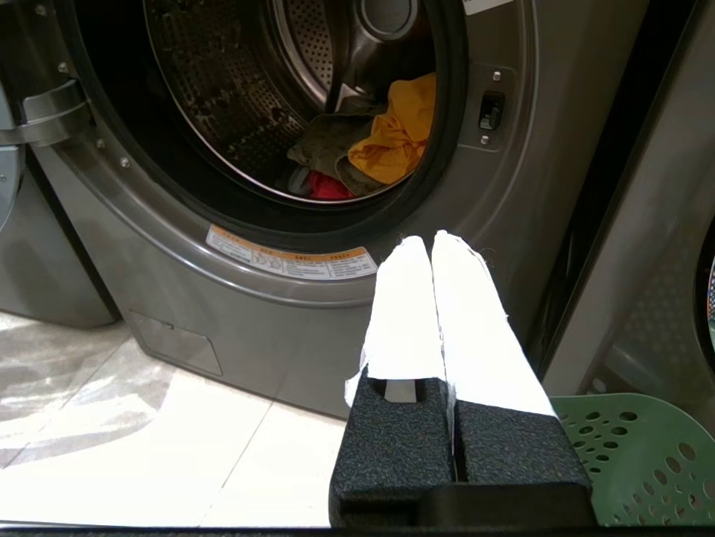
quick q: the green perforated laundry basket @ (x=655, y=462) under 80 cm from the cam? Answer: yes
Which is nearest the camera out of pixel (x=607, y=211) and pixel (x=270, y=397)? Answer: pixel (x=607, y=211)
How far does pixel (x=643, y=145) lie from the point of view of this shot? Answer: 36.7 cm
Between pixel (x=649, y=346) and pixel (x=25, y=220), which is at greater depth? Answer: pixel (x=25, y=220)
